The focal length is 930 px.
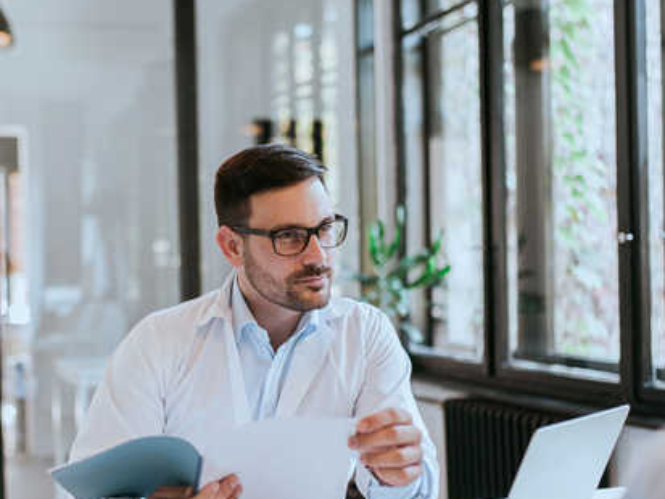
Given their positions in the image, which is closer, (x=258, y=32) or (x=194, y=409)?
(x=194, y=409)

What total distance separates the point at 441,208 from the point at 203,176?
110 cm

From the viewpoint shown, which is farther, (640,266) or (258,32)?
(258,32)

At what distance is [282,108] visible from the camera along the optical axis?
14.7 feet

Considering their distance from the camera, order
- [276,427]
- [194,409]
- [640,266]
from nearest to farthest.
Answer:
[276,427] < [194,409] < [640,266]

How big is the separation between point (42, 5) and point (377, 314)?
9.01 ft

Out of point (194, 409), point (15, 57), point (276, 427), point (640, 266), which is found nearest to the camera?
point (276, 427)

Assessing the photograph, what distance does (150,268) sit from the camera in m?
4.23

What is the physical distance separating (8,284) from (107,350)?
53 centimetres

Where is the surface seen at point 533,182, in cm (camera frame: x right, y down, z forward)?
(76, -25, 364)

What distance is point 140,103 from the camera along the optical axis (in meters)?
4.23

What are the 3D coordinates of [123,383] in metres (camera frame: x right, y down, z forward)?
(-0.39, 0.25, 1.73)

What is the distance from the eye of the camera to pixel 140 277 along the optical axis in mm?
4205

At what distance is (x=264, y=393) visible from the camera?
1.87m

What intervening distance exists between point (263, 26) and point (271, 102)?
366 millimetres

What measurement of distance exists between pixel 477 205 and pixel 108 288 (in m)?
1.67

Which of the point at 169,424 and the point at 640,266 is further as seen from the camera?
the point at 640,266

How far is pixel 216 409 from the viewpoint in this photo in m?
1.80

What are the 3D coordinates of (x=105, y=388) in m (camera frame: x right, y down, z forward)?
(-0.43, 0.26, 1.71)

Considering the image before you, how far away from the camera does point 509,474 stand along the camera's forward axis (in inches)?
137

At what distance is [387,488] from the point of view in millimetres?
1631

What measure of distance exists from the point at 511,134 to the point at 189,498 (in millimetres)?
2670

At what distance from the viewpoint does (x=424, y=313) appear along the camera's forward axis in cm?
435
